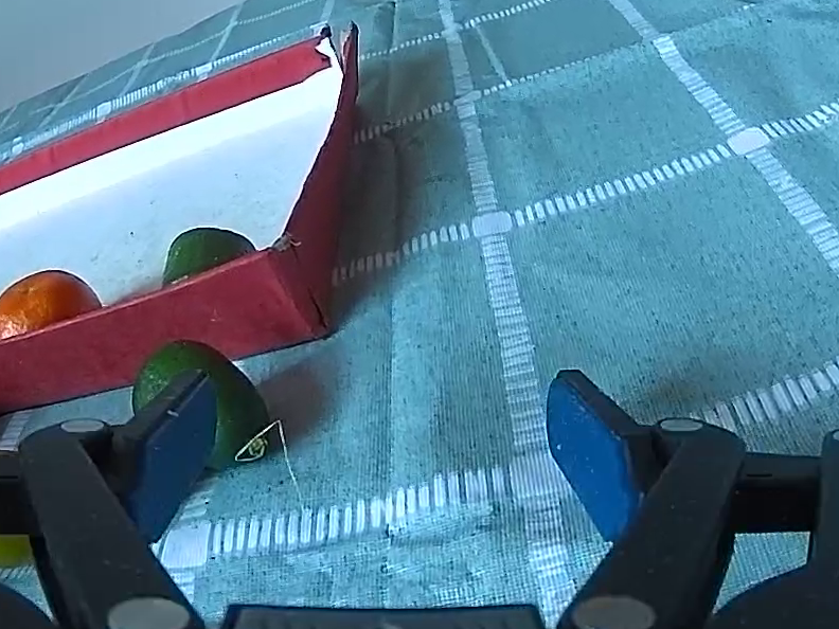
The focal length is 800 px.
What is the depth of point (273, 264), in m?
0.227
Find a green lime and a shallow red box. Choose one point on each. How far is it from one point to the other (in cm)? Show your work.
Green lime: at (199, 248), depth: about 25.2 cm
Shallow red box: at (246, 153), depth: about 38.6 cm
Gap in the image plane: about 3.9 cm
Depth gap = 38.6 - 25.2 = 13.4 cm
Straight-line distance = sqrt(gap in the image plane^2 + depth gap^2) = sqrt(3.9^2 + 13.4^2) = 14.0 cm
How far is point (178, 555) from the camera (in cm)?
18.0
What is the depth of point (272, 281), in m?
0.229
